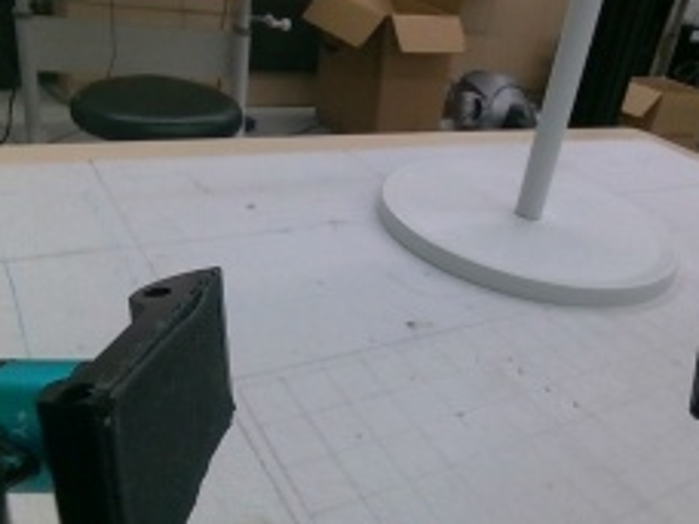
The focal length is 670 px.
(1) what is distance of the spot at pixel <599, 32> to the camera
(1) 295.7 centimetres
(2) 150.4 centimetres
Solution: 2
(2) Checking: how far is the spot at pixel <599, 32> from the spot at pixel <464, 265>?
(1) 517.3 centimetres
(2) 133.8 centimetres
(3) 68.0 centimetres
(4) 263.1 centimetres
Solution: 2
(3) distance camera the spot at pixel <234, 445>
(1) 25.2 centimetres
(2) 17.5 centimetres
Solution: 1
